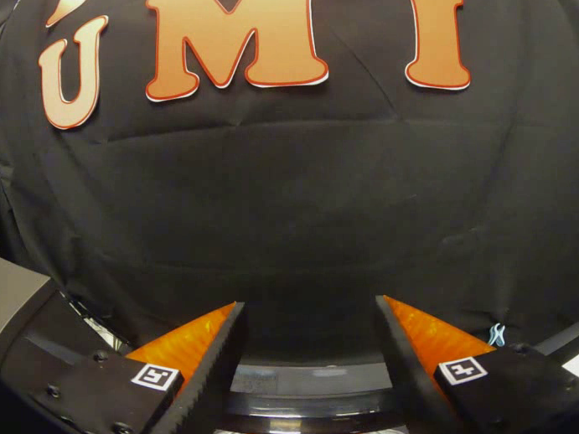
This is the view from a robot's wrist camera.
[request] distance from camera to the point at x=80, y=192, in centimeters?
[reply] 60.1 cm
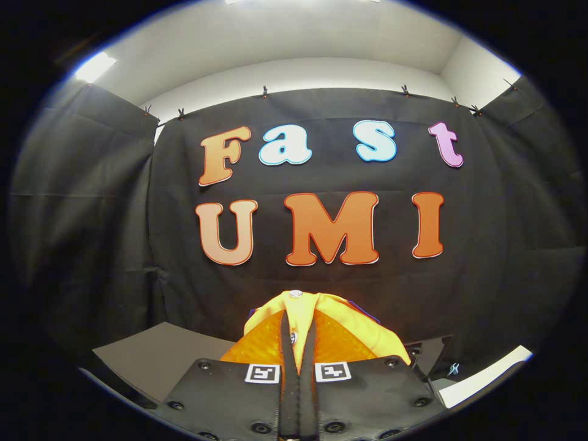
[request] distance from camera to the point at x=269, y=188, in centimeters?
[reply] 83.1 cm
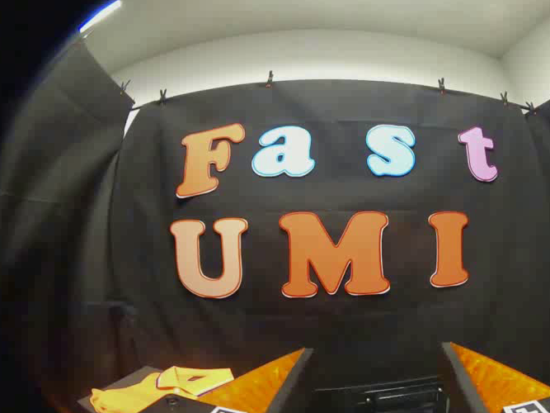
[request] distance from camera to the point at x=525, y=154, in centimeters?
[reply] 83.0 cm
